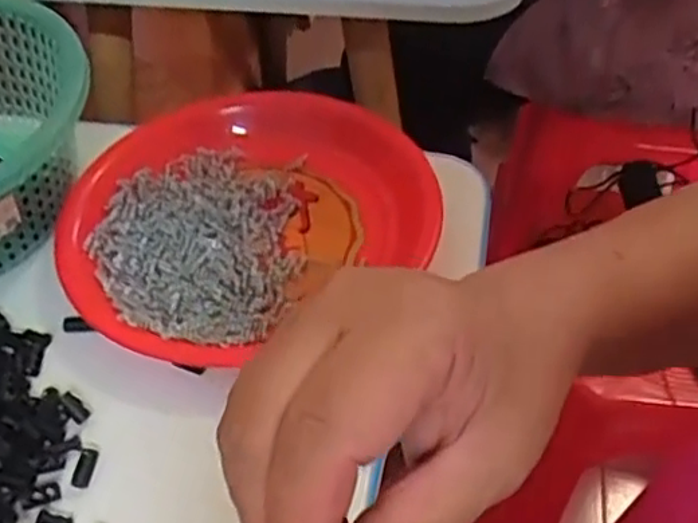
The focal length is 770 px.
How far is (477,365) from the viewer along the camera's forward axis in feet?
0.624

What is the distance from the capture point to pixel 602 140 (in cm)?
104.2

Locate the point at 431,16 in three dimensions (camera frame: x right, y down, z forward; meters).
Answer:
(0.059, -0.175, 0.555)

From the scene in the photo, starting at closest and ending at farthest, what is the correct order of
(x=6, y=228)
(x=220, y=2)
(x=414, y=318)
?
(x=414, y=318), (x=6, y=228), (x=220, y=2)

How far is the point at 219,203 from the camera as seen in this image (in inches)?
19.37

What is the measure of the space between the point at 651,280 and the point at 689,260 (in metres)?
0.045

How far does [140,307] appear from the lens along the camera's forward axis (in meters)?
0.432

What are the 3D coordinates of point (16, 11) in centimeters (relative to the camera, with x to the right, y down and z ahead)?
(-22.3, -16.8, 52.6)

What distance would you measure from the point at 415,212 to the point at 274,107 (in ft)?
0.411

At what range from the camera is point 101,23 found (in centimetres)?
71.9

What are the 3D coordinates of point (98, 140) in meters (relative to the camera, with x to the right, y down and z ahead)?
(-0.179, -0.087, 0.556)

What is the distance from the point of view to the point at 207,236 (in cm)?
47.0

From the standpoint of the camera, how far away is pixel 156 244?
0.472 metres

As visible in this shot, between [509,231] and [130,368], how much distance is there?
110.5 centimetres

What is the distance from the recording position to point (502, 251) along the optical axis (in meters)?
1.501

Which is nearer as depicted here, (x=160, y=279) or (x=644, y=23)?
(x=160, y=279)

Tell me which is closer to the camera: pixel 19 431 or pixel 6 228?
pixel 19 431

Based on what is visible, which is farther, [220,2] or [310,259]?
[220,2]

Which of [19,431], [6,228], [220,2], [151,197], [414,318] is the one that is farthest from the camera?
[220,2]

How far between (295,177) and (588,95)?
48.2 cm

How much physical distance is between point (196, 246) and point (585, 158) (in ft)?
2.598

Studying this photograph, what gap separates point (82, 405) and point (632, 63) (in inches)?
29.73

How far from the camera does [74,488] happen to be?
14.91 inches
